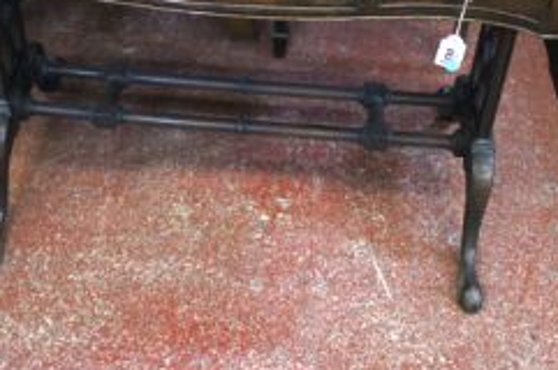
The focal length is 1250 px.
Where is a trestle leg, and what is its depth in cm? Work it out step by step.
Location: (480, 151)
Edge pixels: (464, 311), (494, 26)
Span in pixels = sqrt((494 - 464)**2 + (311 - 26)**2) = 287 px
Real span ~ 45.1 cm
Depth = focal length * real span / span in pixels = 1250 * 45.1 / 287 = 196.4 cm
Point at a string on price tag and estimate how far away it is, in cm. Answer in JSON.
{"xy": [452, 45], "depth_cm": 167.8}
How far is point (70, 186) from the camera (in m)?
2.184
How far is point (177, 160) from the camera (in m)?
2.243
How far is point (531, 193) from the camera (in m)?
2.217
